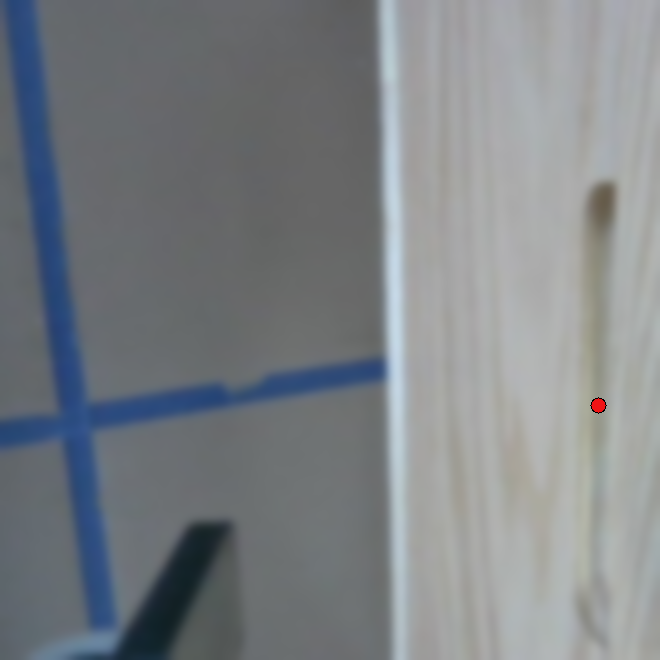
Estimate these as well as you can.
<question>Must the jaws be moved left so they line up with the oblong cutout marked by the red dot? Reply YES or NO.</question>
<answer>NO</answer>
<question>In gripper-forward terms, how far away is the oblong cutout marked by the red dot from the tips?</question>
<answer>Approximately 8.9 centimetres</answer>
